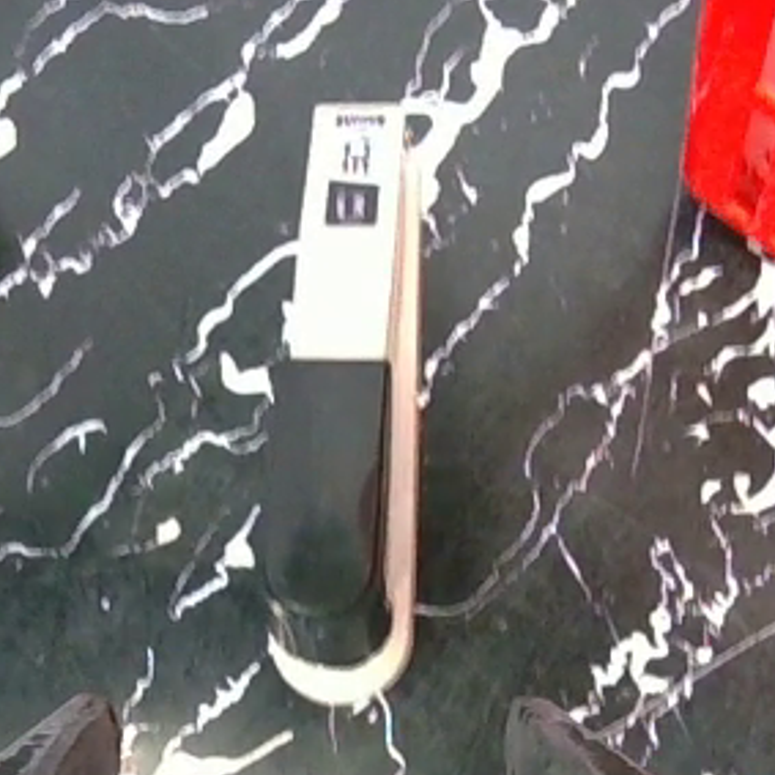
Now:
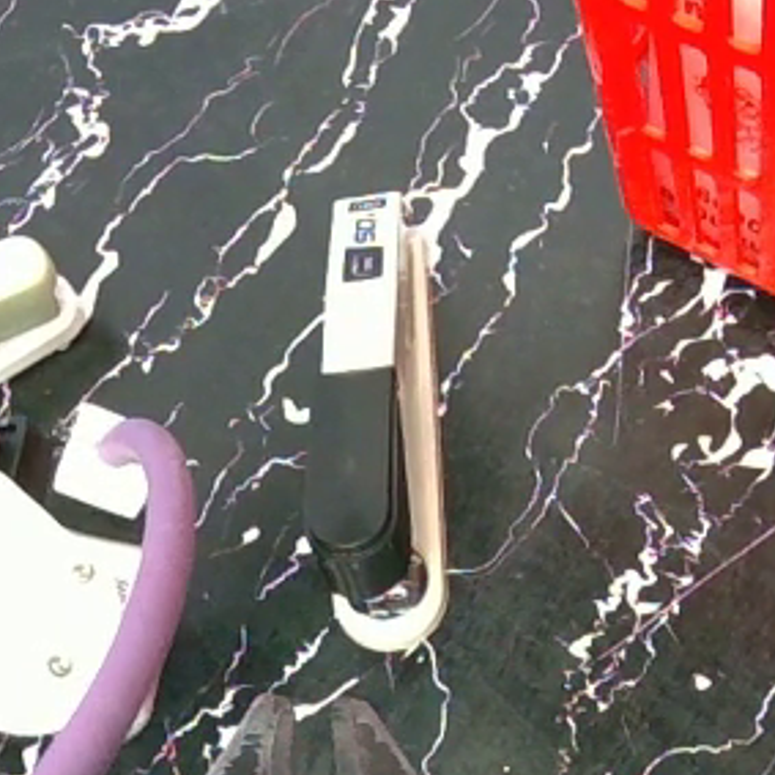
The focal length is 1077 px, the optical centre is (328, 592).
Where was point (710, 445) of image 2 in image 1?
[748, 489]
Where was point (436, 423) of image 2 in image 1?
[416, 415]
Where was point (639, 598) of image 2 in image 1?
[645, 671]
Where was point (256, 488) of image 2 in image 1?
[178, 472]
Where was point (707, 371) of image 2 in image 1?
[753, 393]
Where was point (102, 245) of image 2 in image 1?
out of view
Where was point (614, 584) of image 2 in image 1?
[617, 650]
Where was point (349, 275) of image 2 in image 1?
[332, 217]
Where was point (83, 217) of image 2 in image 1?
out of view
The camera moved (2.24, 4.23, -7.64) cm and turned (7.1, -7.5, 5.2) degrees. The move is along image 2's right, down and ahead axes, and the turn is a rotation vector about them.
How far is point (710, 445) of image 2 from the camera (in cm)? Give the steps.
Same point in image 1: (748, 489)
Lens distortion: small
Without the rotation = (748, 489) rotated by (-7.1, 7.5, -5.2) degrees = (911, 574)
Parallax in x = 911 − 710 = 201 px
Pixels from centre = 911 − 328 = 583 px
Depth = (focal length × move right − pixels from centre × move ahead) / parallax = (1077 × 2.24 − 583 × (-7.64)) / 201 = (2412.48 − (-4454.12)) / 201 = 6866.6 / 201 = 34.2 cm
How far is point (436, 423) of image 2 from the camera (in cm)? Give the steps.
Same point in image 1: (416, 415)
Lens distortion: small
Without the rotation = (416, 415) rotated by (-7.1, 7.5, -5.2) degrees = (548, 534)
Parallax in x = 548 − 436 = 112 px
Pixels from centre = 548 − 328 = 220 px
Depth = (focal length × move right − pixels from centre × move ahead) / parallax = (1077 × 2.24 − 220 × (-7.64)) / 112 = (2412.48 − (-1680.8)) / 112 = 4093.28 / 112 = 36.5 cm
